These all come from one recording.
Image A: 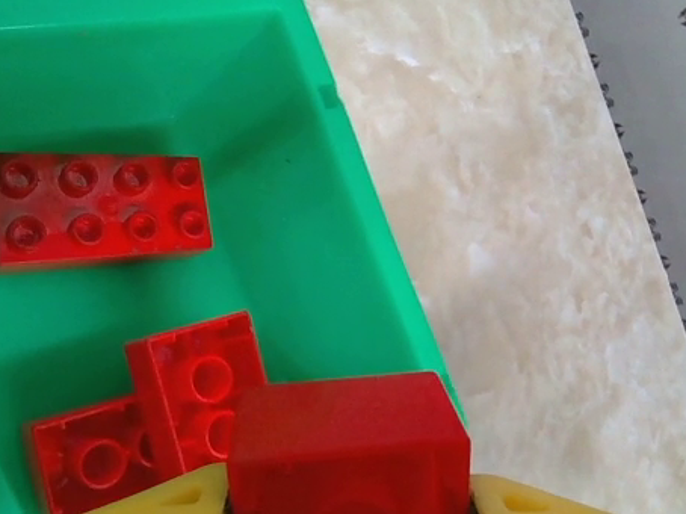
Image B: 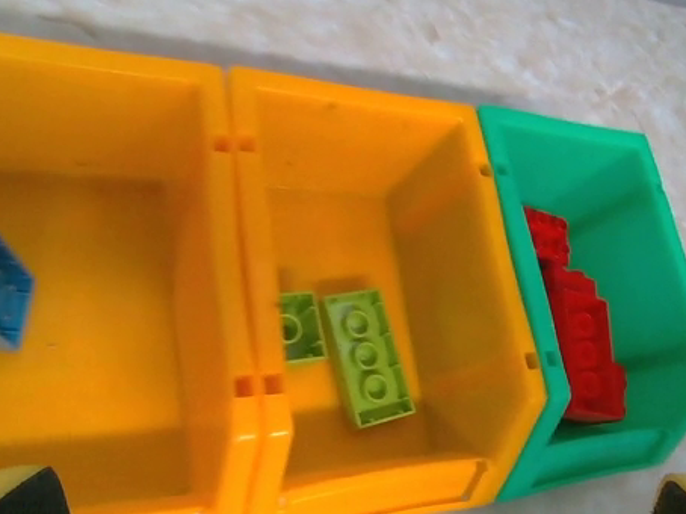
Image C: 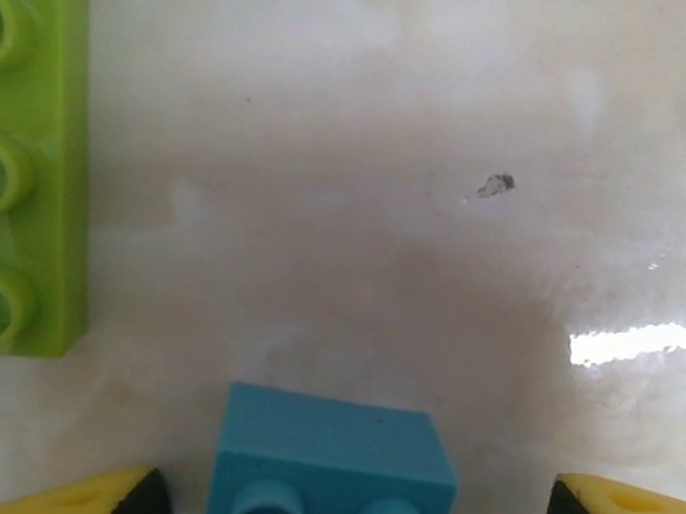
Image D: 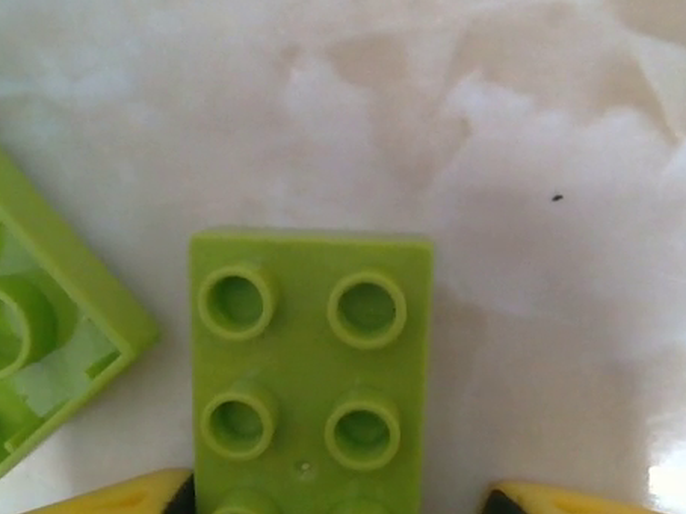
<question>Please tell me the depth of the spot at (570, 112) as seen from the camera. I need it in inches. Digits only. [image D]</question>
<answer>3.1</answer>
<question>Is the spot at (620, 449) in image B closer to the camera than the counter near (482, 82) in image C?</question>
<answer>No.</answer>
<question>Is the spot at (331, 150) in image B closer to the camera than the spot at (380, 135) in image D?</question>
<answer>No.</answer>
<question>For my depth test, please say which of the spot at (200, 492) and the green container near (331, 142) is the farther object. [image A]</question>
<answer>green container near (331, 142)</answer>
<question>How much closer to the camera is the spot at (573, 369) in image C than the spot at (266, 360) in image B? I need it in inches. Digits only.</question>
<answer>3.9</answer>
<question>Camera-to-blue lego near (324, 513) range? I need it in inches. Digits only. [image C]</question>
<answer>3.0</answer>
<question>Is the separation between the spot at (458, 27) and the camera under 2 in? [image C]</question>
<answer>No.</answer>
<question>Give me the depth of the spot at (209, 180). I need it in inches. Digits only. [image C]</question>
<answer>3.3</answer>
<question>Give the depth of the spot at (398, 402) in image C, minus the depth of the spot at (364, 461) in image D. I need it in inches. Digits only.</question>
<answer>0.8</answer>
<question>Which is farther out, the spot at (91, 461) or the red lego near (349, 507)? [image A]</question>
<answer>spot at (91, 461)</answer>
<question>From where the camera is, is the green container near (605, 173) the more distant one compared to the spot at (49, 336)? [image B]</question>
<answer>Yes.</answer>
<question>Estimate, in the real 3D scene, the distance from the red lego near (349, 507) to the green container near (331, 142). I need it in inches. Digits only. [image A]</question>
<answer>4.2</answer>
